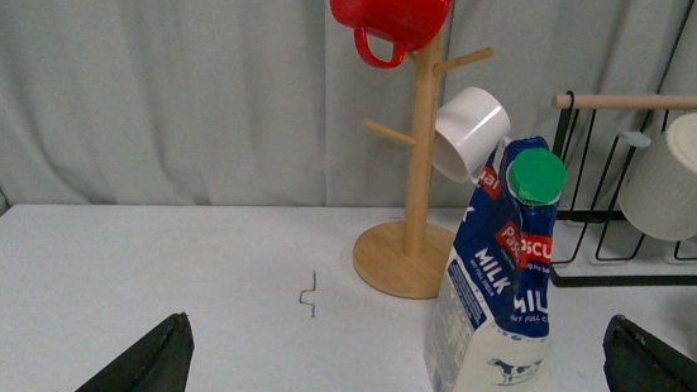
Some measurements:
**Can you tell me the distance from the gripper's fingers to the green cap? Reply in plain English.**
About 8.2 inches.

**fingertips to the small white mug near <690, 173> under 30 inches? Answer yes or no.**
Yes

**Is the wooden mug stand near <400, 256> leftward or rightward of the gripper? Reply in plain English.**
Right.

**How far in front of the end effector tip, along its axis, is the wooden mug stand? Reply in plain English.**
Around 14.1 inches forward.

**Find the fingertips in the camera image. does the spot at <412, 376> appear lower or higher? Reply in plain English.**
In the camera image, the spot at <412, 376> appears lower than the fingertips.

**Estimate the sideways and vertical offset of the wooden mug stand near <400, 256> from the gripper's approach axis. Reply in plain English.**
Go 2.0 inches right and 9.2 inches down.

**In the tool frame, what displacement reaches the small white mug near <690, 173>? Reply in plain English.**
It's 10.9 inches right, 4.2 inches down and 11.5 inches forward in the gripper's frame.

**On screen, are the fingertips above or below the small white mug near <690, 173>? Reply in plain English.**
The fingertips appear below the small white mug near <690, 173> in the 2D image.

